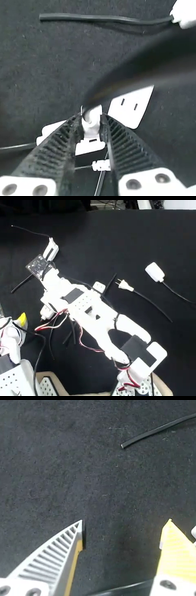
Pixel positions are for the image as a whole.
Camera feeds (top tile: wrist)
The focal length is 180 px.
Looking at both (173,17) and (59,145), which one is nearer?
(59,145)

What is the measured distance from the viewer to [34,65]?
179mm

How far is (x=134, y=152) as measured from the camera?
9.4 centimetres

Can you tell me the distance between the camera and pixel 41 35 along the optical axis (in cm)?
18.3

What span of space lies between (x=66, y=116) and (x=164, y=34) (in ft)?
0.413

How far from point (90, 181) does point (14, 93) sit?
10.6 centimetres

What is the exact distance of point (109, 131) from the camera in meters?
0.114

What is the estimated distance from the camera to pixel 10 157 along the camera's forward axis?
16.8 cm

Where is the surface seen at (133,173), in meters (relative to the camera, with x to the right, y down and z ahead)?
(0.016, 0.033, 0.082)

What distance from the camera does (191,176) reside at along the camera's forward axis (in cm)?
16.6

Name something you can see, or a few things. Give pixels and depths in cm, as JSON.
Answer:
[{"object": "white plug", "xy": [89, 124], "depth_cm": 12.4}]

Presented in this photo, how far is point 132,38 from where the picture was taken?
182 millimetres

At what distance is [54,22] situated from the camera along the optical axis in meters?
0.184

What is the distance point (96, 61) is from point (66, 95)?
0.142 ft

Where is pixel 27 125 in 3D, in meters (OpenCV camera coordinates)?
(-0.063, 0.025, 0.172)

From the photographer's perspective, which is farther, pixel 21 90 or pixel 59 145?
pixel 21 90

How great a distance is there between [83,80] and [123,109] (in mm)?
49
